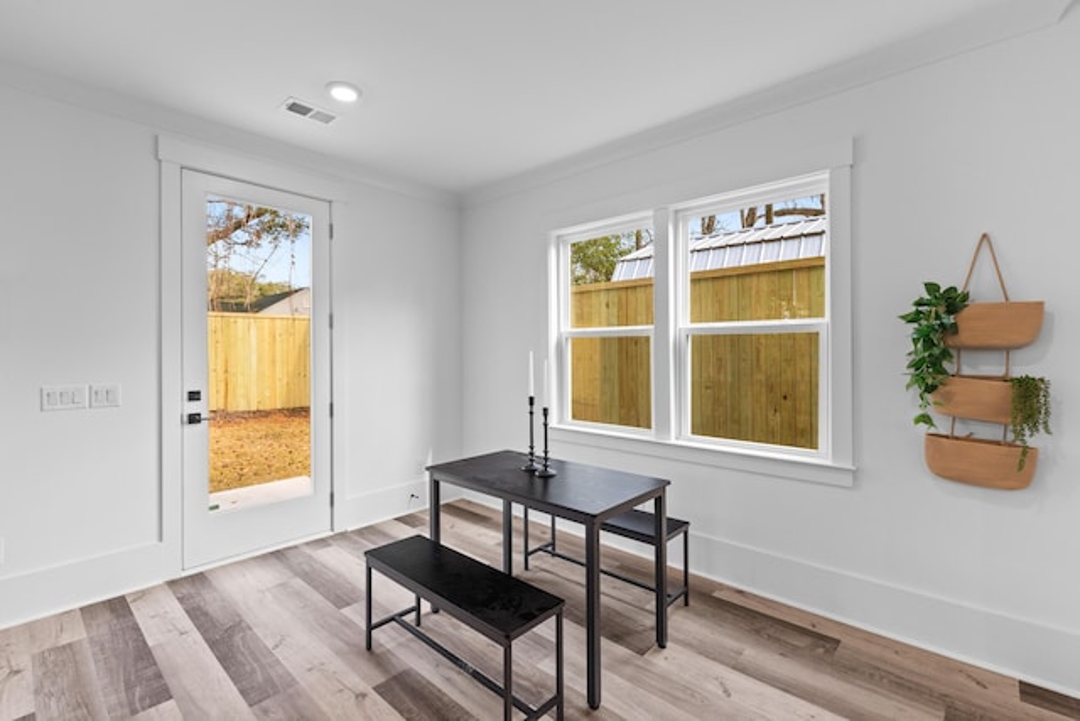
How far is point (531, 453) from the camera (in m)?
2.62
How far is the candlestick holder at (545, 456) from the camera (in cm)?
252.2
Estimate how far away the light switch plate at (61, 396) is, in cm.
259.0
